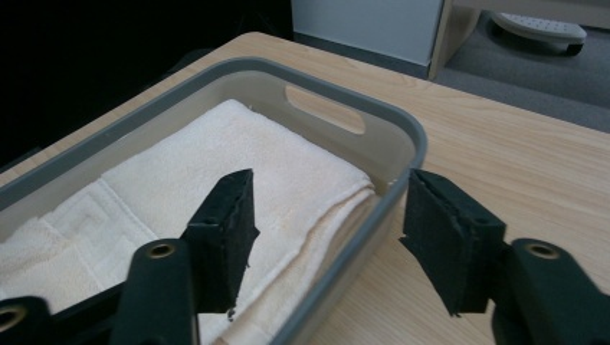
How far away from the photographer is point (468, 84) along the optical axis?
51.16 inches

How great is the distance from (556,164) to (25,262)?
0.41m

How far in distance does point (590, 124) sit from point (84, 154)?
145.6 centimetres

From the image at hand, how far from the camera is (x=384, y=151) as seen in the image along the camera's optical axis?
0.738 ft

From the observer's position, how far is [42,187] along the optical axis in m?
0.20

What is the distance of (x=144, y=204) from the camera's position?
21.0 centimetres

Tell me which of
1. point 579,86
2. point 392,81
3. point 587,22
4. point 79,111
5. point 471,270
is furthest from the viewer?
point 579,86

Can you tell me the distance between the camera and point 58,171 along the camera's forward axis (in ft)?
0.67

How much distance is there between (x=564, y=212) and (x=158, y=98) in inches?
12.87

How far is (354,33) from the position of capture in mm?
1381

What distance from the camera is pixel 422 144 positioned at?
183mm

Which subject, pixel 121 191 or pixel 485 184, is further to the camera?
pixel 485 184

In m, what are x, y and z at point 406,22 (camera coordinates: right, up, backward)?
(0.409, 0.602, -1.235)

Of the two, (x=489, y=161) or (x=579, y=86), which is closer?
(x=489, y=161)

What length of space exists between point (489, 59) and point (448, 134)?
1385 mm

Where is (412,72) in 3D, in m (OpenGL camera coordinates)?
(0.460, 0.428, -1.320)

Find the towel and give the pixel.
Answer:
(217, 173)

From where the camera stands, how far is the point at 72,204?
212mm
